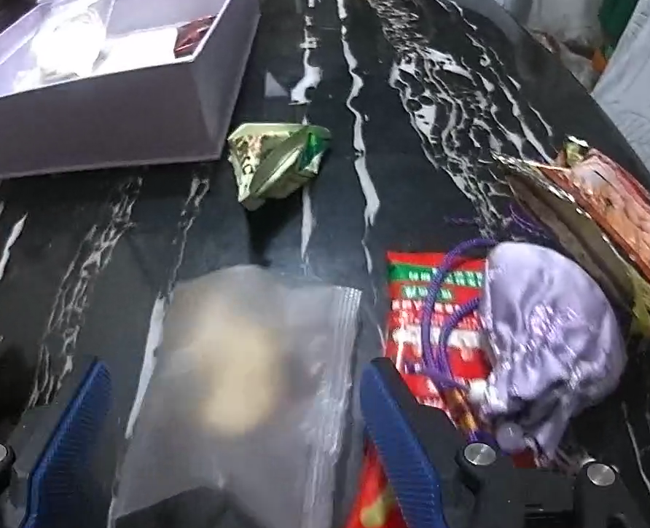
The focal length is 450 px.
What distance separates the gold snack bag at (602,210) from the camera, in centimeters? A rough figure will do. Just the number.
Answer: 13
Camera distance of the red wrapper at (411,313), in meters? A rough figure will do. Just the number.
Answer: 0.15
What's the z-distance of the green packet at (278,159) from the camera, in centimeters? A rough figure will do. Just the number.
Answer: 19
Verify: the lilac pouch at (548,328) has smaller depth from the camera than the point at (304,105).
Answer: yes
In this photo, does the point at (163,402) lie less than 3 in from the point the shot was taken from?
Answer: no
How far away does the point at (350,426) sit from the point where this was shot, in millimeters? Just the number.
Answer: 138
